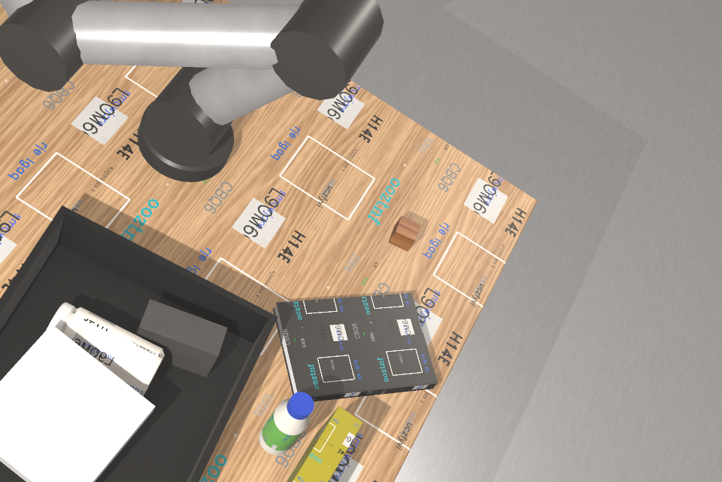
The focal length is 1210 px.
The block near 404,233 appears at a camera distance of 5.6 feet.
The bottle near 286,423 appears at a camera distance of 4.7 feet.
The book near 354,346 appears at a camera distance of 5.3 feet.
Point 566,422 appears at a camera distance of 8.5 feet.
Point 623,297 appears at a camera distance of 9.3 feet.
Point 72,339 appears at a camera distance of 4.7 feet.
